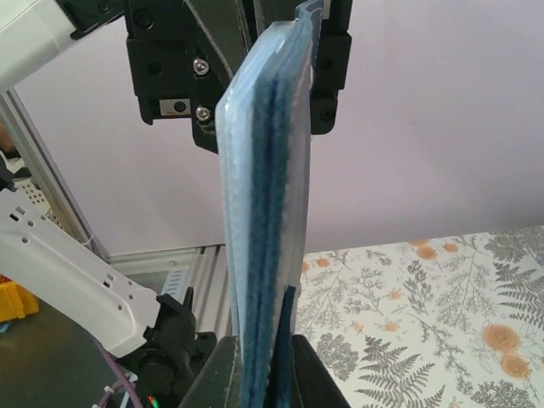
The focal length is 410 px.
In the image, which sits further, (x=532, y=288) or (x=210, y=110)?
(x=532, y=288)

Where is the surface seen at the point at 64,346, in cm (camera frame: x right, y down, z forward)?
(-33.1, 22.7, 62.8)

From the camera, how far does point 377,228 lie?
0.718 m

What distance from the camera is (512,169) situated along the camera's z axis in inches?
25.35

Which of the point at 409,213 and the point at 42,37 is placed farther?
the point at 409,213

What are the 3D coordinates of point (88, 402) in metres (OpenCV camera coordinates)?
(-0.249, 0.269, 0.532)

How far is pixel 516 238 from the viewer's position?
0.640 metres

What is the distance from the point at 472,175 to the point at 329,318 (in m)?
0.325

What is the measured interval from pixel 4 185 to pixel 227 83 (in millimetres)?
312

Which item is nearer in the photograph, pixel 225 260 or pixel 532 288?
pixel 532 288

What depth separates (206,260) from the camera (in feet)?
2.449

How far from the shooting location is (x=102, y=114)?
0.636 m

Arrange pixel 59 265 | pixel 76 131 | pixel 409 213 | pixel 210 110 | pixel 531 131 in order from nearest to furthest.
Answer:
pixel 210 110, pixel 59 265, pixel 531 131, pixel 76 131, pixel 409 213

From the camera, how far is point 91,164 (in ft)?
2.256

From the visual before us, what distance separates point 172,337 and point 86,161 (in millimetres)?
396

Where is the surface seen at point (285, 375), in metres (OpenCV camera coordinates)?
(0.003, 0.034, 0.079)

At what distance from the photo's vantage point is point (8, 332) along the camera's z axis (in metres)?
0.677

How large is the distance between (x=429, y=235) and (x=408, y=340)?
0.250 meters

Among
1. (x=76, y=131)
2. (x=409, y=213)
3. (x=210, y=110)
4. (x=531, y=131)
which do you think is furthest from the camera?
(x=409, y=213)

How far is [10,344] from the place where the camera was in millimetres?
654

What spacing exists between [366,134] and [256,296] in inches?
23.30

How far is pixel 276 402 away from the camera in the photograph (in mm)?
79

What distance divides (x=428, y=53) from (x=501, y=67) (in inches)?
4.10
